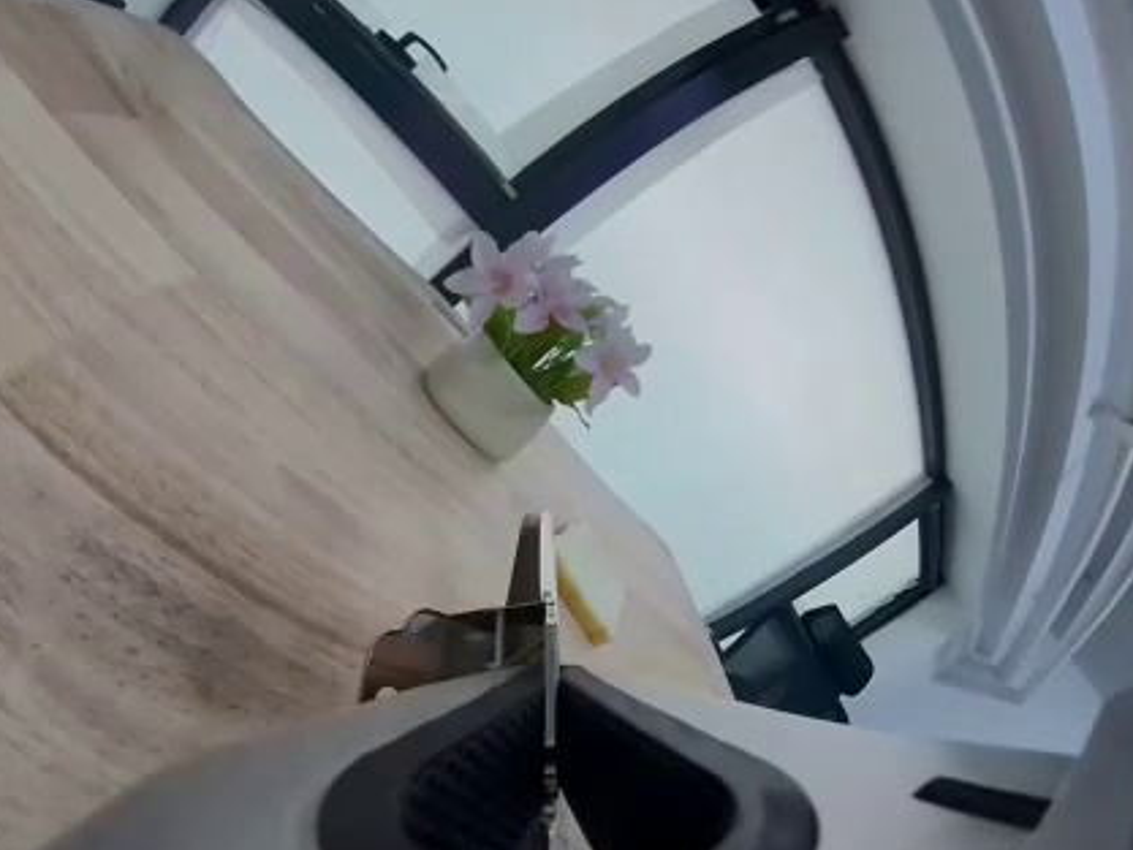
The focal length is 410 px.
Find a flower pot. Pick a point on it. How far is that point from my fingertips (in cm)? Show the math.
Where the fingertips would meet: at (578, 653), depth ≈ 11.0 cm
Flower pot: at (487, 397), depth ≈ 35.8 cm
Forward = object depth − fingertip depth = 35.8 − 11.0 = 24.8 cm
Right of the fingertips ≈ -6.3 cm
Down from the fingertips ≈ -11.3 cm
Straight-line distance = √(forward² + right² + down²) = √(24.8² + (-6.3)² + (-11.3)²) = 28.0 cm
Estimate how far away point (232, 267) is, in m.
0.221
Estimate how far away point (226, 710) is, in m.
0.103
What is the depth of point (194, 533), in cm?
12.7
